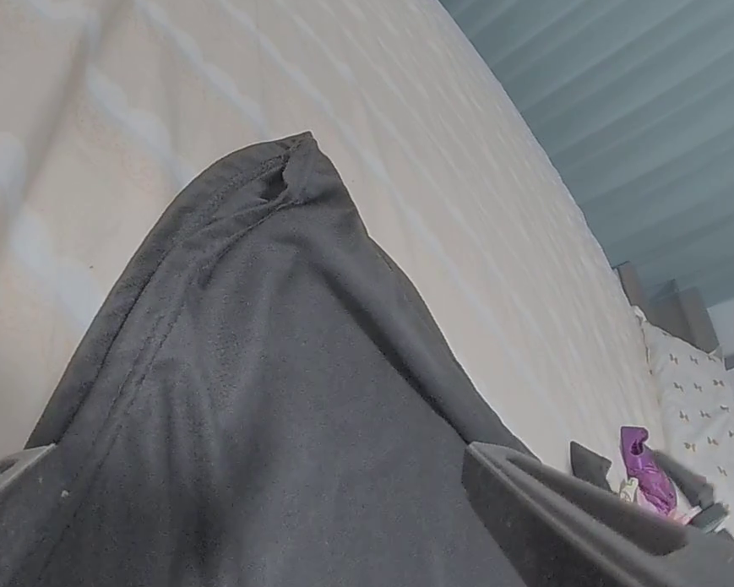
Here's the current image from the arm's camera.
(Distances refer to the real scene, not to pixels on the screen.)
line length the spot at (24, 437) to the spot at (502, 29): 1.512 m
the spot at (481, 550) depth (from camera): 0.263 m
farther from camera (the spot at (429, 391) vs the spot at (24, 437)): The spot at (429, 391)
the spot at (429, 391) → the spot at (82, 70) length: 0.251 m
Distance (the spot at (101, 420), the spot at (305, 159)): 0.166 m
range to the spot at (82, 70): 0.146 m
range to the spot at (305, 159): 0.228 m
